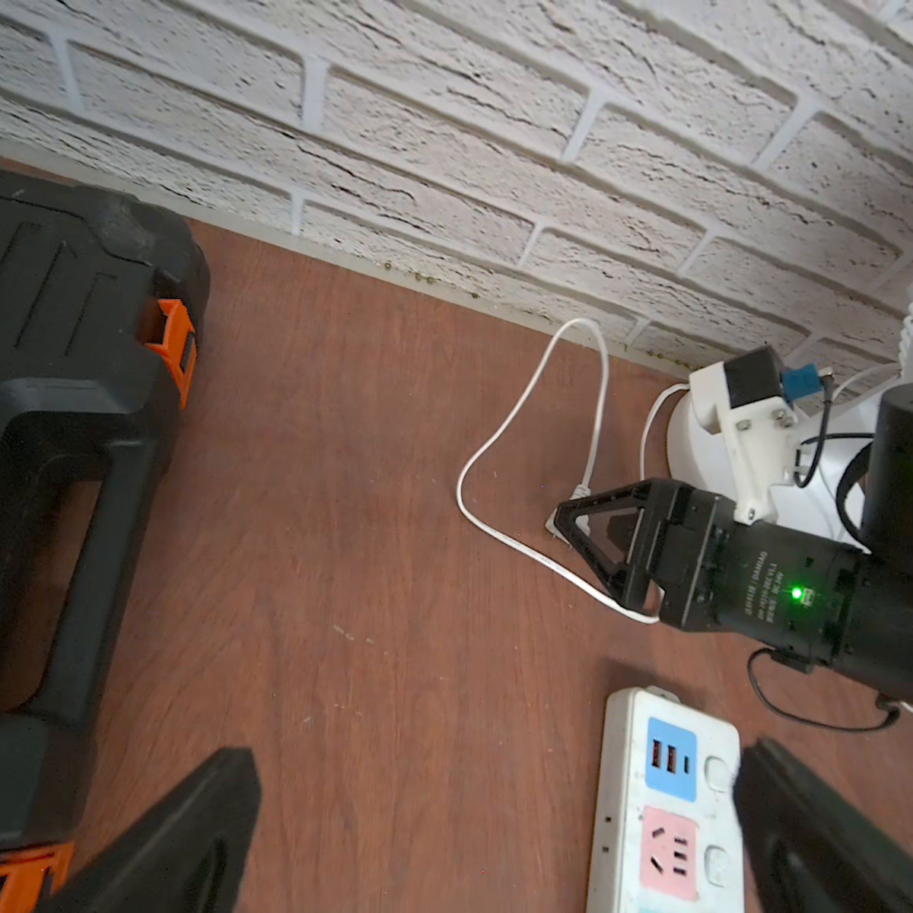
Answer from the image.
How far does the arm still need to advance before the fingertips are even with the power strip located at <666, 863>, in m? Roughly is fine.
About 0.08 m, forward only.

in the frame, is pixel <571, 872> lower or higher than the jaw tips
In the frame, pixel <571, 872> appears lower than the jaw tips.

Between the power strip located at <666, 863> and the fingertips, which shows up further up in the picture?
In the picture, the fingertips appear further up.

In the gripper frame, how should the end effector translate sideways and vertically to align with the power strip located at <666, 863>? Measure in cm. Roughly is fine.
Move 8 cm to the right and 20 cm down.

